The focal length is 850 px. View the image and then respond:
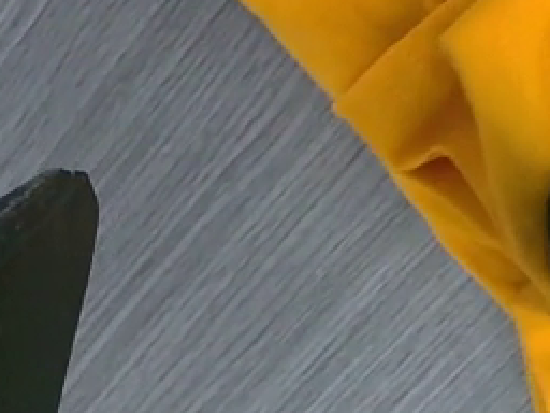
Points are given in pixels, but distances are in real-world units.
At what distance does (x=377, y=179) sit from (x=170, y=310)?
0.069m

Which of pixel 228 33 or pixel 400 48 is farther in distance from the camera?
pixel 228 33

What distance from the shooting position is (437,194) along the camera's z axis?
17.9 cm

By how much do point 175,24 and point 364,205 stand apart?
0.213 feet

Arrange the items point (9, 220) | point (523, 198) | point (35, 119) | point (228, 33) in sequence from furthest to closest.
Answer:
point (35, 119) → point (228, 33) → point (523, 198) → point (9, 220)

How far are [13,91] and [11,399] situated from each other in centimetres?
12.3

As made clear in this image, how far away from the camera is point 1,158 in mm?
232

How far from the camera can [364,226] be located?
0.702 ft

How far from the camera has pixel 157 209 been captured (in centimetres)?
22.6

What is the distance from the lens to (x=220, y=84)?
21.0 centimetres

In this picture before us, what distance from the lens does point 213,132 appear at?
0.704 ft

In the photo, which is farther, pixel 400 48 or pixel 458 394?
pixel 458 394

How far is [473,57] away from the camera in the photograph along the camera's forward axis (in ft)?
0.488

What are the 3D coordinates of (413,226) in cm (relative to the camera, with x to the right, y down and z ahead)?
(3.5, 0.5, 21.1)

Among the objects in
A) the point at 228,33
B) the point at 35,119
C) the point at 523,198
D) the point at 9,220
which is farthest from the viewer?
the point at 35,119

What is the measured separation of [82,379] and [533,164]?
0.493 feet

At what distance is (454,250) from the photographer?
0.192 metres

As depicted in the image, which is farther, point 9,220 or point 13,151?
point 13,151

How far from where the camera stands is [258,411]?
0.788ft

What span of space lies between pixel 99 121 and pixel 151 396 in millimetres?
79

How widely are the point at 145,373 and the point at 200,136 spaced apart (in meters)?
0.071

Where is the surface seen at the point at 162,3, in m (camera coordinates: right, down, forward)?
(-0.028, -0.050, 0.206)

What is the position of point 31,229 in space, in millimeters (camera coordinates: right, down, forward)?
(-34, 3, 123)
